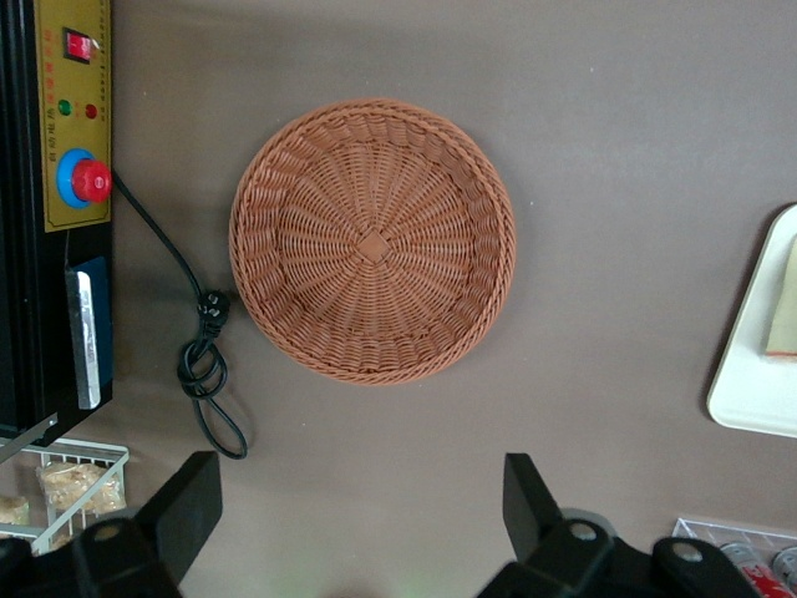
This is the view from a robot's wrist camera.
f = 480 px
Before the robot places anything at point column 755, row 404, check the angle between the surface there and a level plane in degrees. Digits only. 1
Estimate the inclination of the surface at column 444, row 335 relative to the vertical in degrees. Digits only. 30
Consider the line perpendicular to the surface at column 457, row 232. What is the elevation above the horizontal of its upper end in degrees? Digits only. 82
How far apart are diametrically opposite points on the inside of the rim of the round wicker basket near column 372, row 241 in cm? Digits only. 27.4
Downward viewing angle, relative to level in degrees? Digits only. 74
